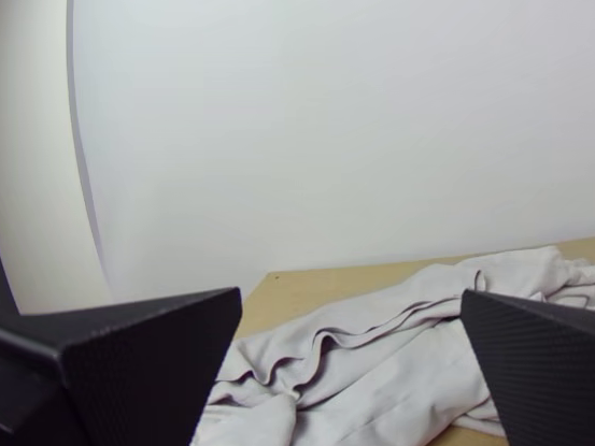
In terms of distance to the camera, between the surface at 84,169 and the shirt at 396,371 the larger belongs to the surface at 84,169.
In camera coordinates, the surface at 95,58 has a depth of 0.589 m.
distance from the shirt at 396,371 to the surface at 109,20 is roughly 0.725 m
